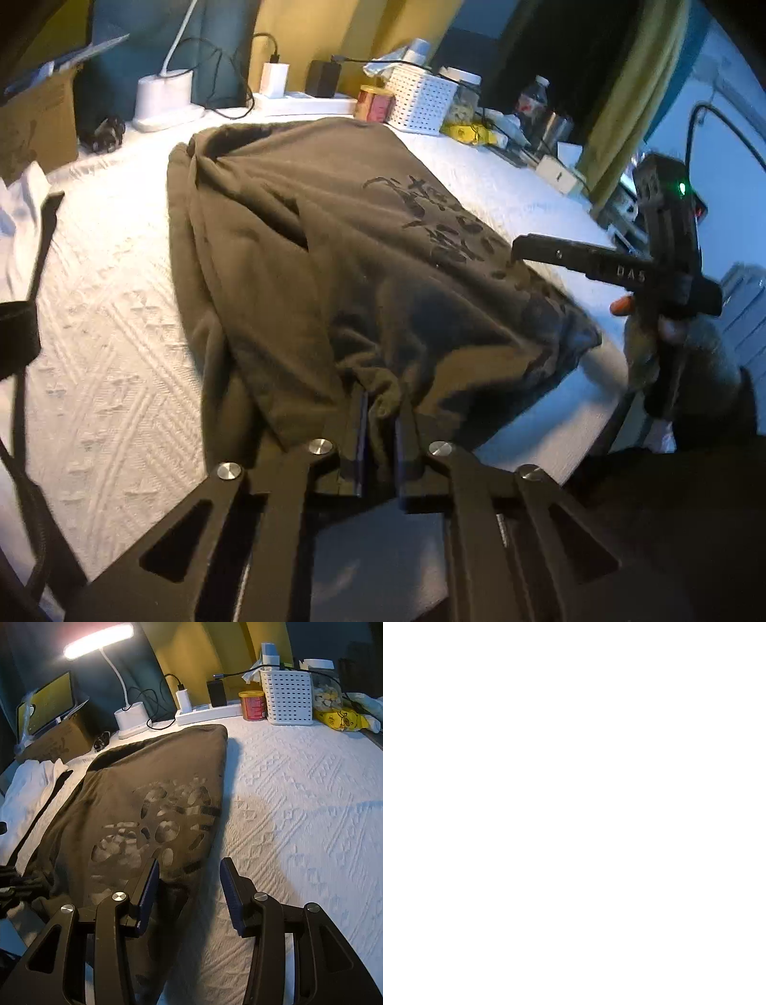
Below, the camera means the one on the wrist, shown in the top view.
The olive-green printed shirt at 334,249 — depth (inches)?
6.0
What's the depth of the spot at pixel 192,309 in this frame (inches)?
4.8
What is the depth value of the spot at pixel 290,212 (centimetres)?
16.6
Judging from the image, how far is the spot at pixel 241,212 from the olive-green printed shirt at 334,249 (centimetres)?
6.5
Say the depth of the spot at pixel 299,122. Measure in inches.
10.4
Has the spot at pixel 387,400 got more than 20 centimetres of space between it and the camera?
No.
